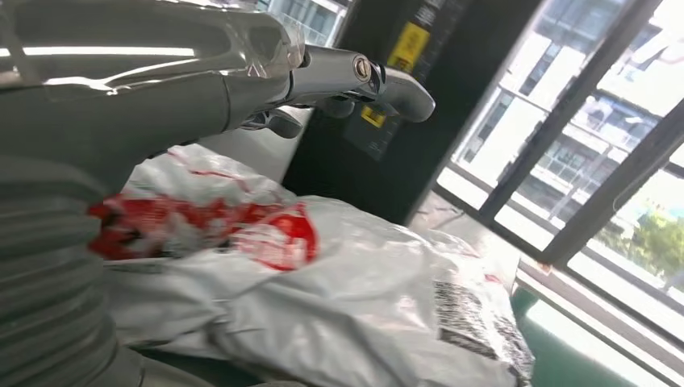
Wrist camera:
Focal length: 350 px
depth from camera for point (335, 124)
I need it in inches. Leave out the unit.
10.5
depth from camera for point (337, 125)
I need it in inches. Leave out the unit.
10.5
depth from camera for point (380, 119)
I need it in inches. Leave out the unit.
9.6
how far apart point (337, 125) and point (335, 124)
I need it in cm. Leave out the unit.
0.2
